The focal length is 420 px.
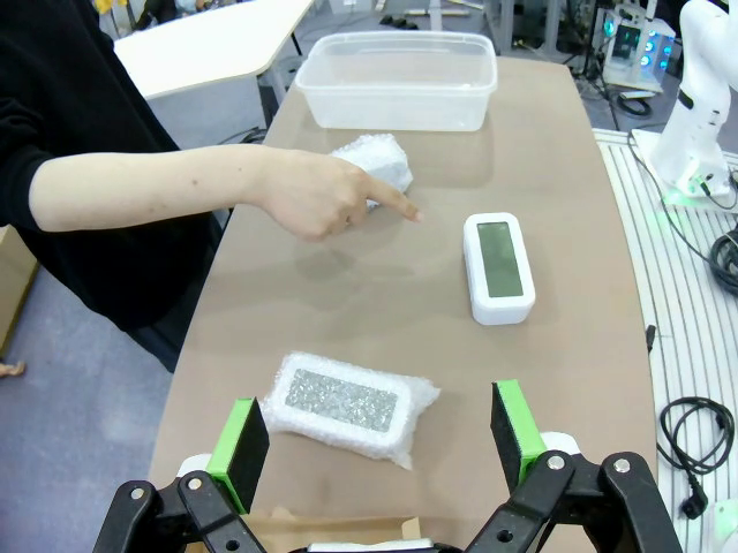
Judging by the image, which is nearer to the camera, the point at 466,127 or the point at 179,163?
the point at 179,163

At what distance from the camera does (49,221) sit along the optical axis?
1.205 ft

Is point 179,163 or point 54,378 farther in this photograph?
point 54,378

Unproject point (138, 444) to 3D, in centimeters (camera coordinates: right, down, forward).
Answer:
(-90.3, 62.2, 137.2)

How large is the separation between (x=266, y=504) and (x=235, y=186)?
13.16 inches

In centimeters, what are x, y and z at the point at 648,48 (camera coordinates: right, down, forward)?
(173.7, -147.5, 192.3)

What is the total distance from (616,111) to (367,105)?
2.04 meters

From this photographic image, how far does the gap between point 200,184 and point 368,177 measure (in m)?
0.16

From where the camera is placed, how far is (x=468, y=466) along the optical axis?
0.41 meters

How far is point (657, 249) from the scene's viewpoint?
667mm

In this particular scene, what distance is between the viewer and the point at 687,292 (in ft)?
2.02

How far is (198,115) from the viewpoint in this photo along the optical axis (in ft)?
7.79

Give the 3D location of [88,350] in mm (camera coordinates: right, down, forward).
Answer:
(-1309, 310, 1612)

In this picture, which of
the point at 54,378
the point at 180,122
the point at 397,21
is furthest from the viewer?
the point at 397,21

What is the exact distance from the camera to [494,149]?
646 millimetres

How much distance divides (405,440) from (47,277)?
95.18 inches

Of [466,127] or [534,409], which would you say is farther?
[466,127]

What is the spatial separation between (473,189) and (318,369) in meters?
0.35

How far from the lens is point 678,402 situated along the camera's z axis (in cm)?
50.9

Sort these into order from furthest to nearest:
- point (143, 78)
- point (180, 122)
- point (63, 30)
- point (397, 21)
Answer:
point (397, 21) → point (180, 122) → point (143, 78) → point (63, 30)

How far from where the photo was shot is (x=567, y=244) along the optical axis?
1.756 ft

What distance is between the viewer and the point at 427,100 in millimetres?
612

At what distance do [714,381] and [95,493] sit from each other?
1.96 metres
